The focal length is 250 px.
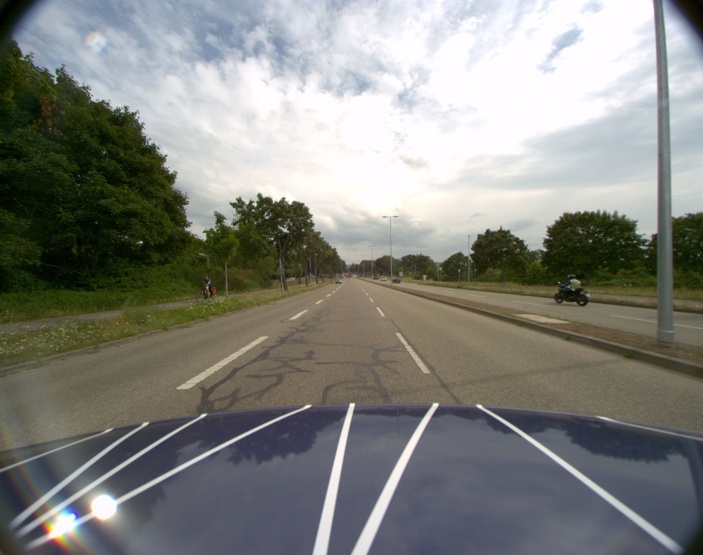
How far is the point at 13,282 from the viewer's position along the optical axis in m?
10.3

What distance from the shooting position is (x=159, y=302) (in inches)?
624

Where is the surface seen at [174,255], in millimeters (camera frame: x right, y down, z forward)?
(-13376, -1825, 18500)

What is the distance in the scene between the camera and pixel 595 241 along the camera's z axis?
1550 inches

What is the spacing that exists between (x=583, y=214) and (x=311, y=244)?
4205cm

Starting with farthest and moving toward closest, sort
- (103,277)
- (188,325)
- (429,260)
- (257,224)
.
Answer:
(429,260), (257,224), (103,277), (188,325)

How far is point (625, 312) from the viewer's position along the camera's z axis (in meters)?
11.0

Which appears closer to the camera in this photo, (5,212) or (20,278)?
(20,278)

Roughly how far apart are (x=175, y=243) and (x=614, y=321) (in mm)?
23975

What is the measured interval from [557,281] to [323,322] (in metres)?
79.7

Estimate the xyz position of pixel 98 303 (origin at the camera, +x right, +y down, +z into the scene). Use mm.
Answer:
(-12291, 1135, 11918)

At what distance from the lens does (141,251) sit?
16523 mm

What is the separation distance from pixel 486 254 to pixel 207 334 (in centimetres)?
5515

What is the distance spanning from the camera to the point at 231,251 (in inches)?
534

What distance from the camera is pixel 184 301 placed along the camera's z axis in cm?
1776

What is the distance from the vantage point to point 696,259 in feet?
102

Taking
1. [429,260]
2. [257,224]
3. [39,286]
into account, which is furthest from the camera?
[429,260]

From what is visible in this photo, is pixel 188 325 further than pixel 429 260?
No

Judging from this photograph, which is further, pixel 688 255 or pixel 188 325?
pixel 688 255

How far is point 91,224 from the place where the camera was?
11.6 meters

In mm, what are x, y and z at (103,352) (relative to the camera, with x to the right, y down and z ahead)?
(-6359, 1854, 6294)

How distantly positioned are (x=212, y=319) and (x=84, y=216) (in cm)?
767

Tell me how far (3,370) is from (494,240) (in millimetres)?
52583
